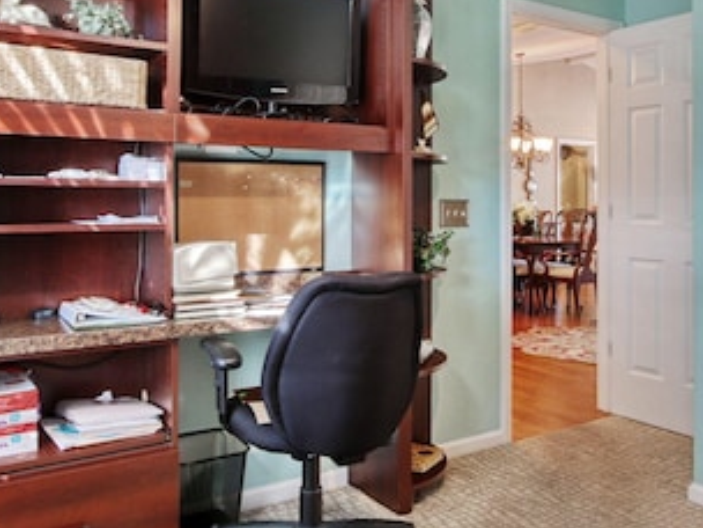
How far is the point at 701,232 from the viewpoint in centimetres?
277

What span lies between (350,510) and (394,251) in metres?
1.05

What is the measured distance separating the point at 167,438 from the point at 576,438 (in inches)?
87.3

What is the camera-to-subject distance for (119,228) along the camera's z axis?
226 centimetres

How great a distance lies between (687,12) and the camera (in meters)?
3.45

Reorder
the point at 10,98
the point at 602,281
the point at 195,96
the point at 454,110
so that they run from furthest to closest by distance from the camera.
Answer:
the point at 602,281
the point at 454,110
the point at 195,96
the point at 10,98

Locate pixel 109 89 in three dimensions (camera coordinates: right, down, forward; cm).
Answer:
(-76, -56, 221)

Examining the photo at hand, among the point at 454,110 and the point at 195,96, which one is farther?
the point at 454,110

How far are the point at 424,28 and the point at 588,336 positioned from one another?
3.92m

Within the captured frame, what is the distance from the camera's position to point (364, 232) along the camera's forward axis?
295 cm

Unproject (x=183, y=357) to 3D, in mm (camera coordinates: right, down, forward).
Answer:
(-633, 344, 2794)

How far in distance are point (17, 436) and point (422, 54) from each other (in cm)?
201

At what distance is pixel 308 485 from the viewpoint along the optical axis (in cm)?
241

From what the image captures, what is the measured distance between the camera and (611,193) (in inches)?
153

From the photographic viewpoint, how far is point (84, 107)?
216cm

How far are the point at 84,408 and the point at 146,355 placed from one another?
28 centimetres

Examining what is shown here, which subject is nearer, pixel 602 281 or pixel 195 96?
pixel 195 96

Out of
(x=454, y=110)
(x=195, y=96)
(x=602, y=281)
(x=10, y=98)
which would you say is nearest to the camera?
(x=10, y=98)

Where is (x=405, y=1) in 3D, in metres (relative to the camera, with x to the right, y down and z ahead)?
(0.21, -1.03, 2.59)

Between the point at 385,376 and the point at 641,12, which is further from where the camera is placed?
the point at 641,12

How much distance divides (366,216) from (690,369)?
1999 mm

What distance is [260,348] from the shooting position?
296cm

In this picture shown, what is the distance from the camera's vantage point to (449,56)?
10.7ft
